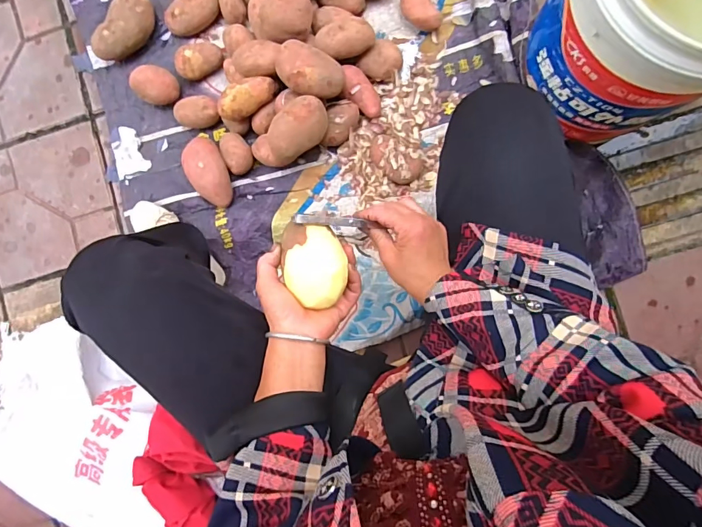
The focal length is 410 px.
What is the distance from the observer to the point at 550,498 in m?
0.194

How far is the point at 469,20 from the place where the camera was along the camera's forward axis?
794 mm

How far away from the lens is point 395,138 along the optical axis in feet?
2.611

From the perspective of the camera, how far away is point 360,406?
0.445 m

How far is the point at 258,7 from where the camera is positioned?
746 mm

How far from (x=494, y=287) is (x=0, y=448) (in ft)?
3.223

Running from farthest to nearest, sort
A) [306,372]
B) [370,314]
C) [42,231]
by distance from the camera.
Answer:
[42,231]
[370,314]
[306,372]

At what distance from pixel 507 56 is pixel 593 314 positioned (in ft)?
1.753

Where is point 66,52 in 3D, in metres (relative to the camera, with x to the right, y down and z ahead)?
(-0.602, -0.447, 0.872)

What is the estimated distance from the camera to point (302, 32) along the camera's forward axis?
763 mm

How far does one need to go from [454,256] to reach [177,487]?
0.644 meters

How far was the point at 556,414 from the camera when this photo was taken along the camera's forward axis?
0.975 feet

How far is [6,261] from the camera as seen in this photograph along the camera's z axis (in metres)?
0.885

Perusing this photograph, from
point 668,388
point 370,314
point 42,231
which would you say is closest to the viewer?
point 668,388

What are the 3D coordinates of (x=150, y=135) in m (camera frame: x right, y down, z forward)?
(-0.417, -0.267, 0.858)

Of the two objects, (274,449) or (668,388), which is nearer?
(668,388)

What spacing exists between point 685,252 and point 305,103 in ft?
2.473

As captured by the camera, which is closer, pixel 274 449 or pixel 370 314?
pixel 274 449

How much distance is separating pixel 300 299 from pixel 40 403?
0.683 meters

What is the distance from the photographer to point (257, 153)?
80.6 centimetres

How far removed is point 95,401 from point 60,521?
348 mm

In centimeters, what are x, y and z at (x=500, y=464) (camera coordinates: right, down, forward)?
(7.9, 10.6, 21.8)

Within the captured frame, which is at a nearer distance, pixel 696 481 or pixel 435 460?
pixel 696 481
